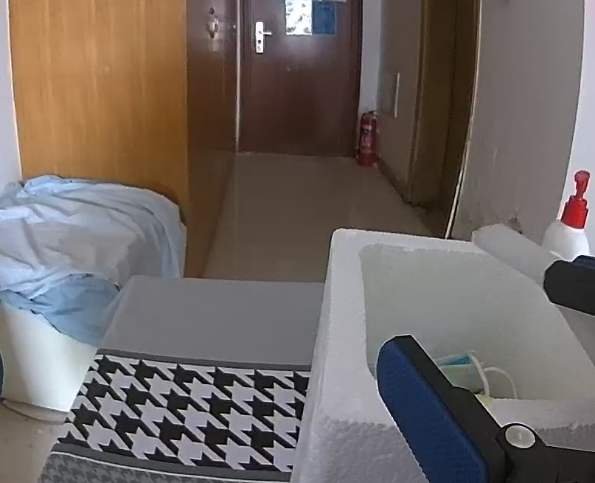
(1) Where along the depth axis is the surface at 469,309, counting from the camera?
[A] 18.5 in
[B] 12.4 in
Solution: [B]
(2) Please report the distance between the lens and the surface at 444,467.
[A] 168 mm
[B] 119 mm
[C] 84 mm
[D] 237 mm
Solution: [C]
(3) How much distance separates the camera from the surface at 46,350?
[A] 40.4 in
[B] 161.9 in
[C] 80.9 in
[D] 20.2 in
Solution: [A]
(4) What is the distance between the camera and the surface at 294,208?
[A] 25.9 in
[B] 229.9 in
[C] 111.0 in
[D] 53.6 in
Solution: [C]
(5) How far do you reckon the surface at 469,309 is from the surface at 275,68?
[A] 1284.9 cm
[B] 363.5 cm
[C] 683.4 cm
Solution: [B]
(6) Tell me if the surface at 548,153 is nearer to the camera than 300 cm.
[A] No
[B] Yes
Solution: [B]
